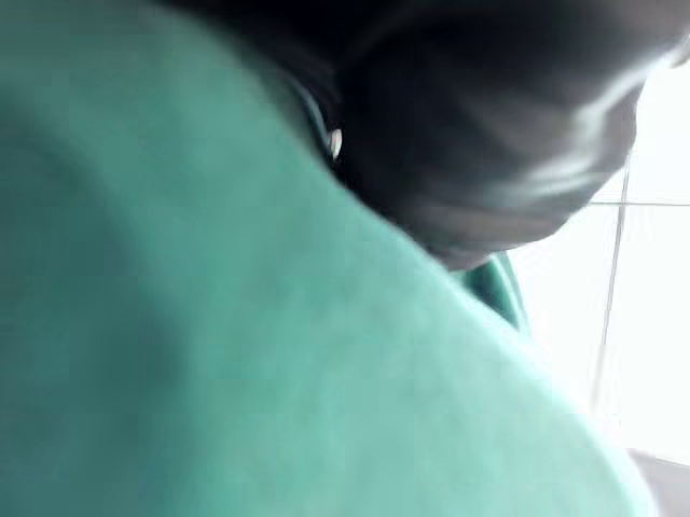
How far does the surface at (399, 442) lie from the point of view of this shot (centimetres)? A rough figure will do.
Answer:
The surface at (399, 442) sits about 5 centimetres away.
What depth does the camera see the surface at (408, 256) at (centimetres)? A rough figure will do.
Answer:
The depth is 7 centimetres.
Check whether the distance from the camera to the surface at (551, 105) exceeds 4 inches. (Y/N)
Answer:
N
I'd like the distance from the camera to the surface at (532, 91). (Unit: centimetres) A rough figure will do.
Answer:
It's 7 centimetres away.
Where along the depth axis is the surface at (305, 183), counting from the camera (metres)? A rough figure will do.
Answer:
The surface at (305, 183) sits about 0.06 metres away.
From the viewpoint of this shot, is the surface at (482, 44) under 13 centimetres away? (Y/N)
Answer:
Y
